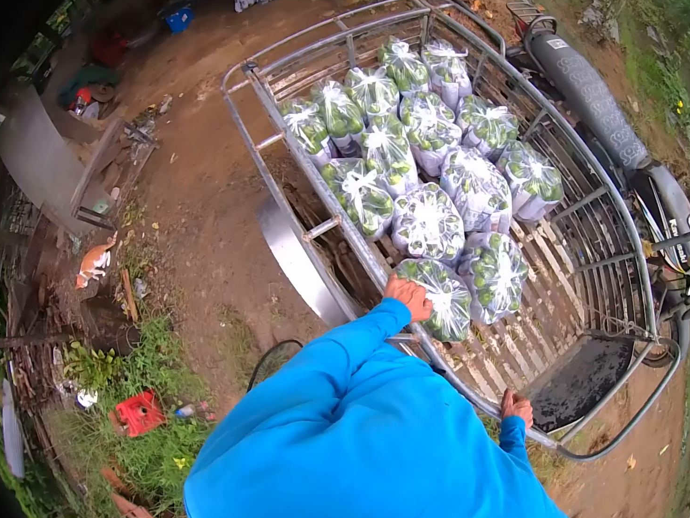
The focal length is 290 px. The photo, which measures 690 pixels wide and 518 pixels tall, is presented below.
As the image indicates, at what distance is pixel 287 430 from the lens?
0.190 meters

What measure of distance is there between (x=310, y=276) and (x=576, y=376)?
3.307 ft

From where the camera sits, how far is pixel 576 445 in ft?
3.557

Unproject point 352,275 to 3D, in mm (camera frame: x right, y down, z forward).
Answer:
(30, 67, 1154)

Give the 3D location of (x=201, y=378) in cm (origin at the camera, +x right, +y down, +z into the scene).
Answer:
(-87.9, 68.1, 145.4)

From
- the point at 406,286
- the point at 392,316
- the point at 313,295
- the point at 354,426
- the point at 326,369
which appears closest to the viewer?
the point at 354,426

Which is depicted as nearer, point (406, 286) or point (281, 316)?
point (406, 286)

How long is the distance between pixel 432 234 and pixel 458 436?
27.19 inches

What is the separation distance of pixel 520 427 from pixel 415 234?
0.632m

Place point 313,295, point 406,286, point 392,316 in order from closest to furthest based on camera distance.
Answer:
point 392,316 → point 406,286 → point 313,295

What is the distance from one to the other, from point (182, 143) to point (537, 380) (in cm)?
244.8

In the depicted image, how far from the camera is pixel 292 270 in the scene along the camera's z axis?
0.806 m

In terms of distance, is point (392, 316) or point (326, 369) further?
point (392, 316)

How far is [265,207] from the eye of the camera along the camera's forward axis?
854mm

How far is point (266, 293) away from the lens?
56.74 inches

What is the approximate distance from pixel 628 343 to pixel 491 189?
30.65 inches

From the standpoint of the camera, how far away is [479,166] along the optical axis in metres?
0.900

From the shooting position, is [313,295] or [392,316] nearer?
[392,316]

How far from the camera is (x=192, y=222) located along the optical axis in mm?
1560

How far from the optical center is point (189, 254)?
1554 mm

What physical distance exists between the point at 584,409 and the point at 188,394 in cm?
196.9

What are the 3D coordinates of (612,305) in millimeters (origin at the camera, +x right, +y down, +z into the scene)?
(1017, 169, 736)

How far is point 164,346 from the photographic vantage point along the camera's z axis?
1457 mm
